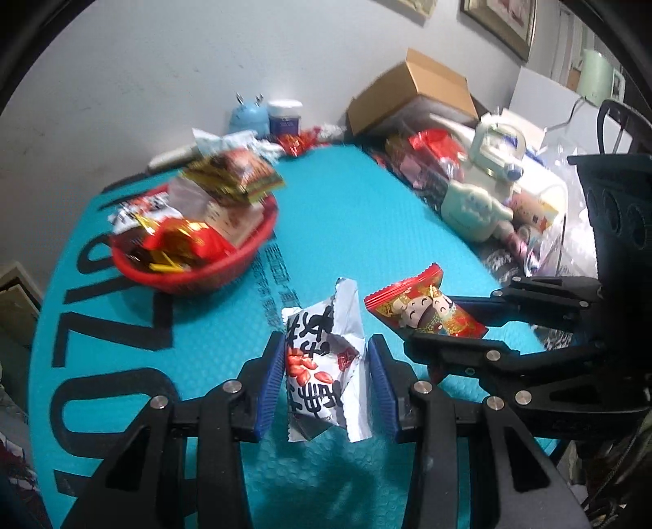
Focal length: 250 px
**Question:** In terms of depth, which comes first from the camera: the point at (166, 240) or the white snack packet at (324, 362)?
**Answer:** white snack packet at (324, 362)

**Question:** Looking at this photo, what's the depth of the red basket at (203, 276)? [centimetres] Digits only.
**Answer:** 17

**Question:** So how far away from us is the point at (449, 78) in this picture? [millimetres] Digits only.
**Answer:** 387

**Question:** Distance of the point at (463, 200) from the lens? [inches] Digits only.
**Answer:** 11

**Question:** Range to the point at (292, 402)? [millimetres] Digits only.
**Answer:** 100

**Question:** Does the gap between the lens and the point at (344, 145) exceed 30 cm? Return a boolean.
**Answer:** True

